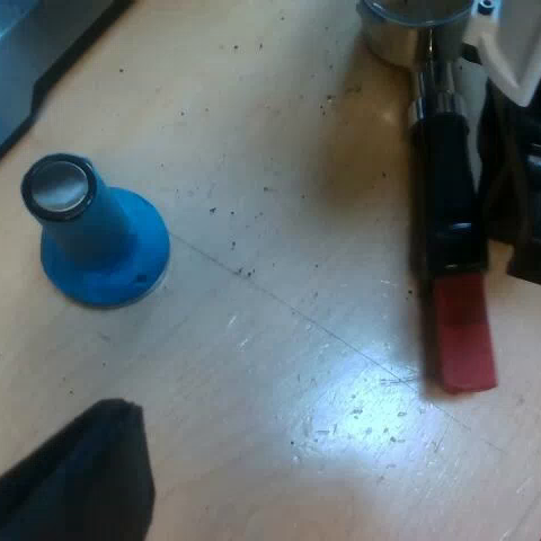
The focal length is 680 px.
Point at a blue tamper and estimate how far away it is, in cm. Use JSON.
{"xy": [99, 238], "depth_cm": 24.4}
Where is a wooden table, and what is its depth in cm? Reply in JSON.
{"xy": [295, 337], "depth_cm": 28.8}
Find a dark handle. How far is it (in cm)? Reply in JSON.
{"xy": [449, 170], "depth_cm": 28.4}
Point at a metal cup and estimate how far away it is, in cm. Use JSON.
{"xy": [404, 29], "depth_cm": 29.4}
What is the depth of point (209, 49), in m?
0.32
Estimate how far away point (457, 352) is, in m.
0.28
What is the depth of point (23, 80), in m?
0.27
